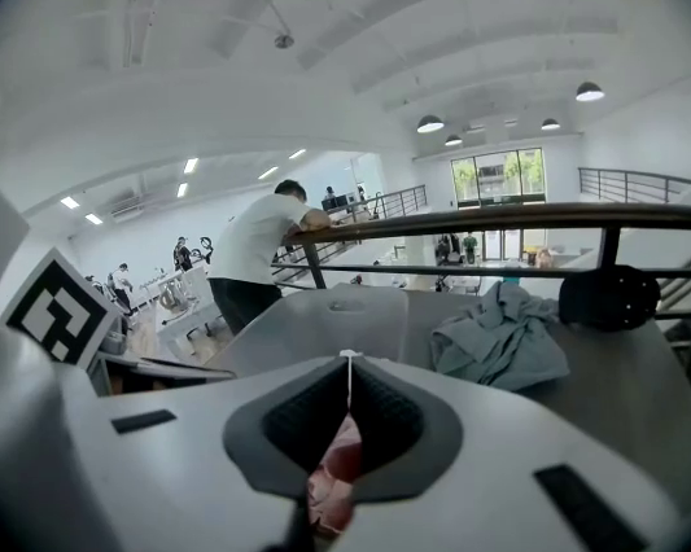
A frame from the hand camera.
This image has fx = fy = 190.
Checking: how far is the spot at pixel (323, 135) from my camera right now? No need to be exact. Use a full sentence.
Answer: The distance between the lens and the spot at pixel (323, 135) is 3.0 m.
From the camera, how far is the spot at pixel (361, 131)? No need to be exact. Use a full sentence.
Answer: The camera sees the spot at pixel (361, 131) at a depth of 3.7 m.
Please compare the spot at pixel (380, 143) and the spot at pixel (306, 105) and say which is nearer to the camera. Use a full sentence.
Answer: In the comparison between the spot at pixel (380, 143) and the spot at pixel (306, 105), the closer to the camera is the spot at pixel (306, 105).
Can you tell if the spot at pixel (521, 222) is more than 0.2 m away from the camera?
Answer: Yep
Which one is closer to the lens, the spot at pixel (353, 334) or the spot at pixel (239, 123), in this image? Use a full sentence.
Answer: The spot at pixel (353, 334) and the spot at pixel (239, 123) differ in depth, and the closer of them is the spot at pixel (353, 334).
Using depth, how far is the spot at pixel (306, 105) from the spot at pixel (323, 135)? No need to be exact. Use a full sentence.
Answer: The estimated distance from the spot at pixel (323, 135) to the spot at pixel (306, 105) is 0.6 m.
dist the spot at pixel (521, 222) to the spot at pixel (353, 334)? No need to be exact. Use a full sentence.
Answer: A straight line from the spot at pixel (521, 222) to the spot at pixel (353, 334) would be 0.6 m long.
